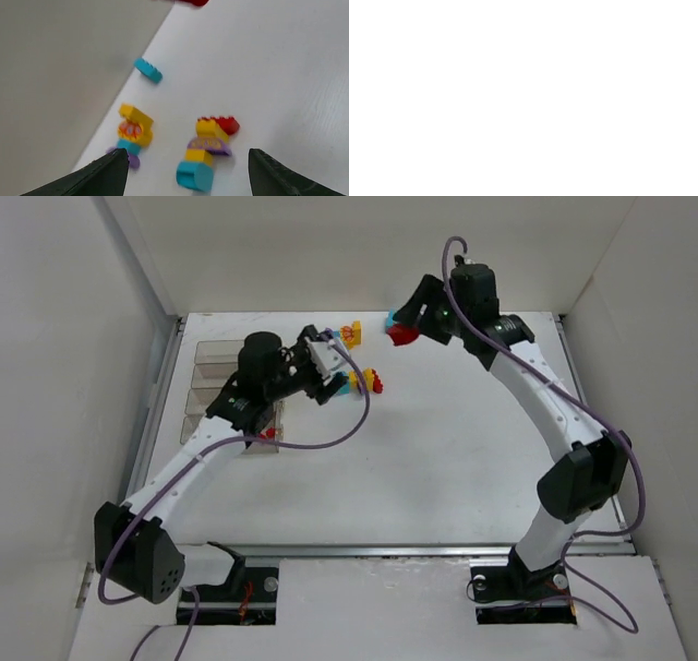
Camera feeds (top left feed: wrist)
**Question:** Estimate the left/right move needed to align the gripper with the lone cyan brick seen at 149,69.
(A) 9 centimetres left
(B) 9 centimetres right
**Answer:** (A)

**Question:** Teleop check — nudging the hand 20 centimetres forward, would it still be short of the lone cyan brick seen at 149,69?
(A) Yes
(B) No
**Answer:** (A)

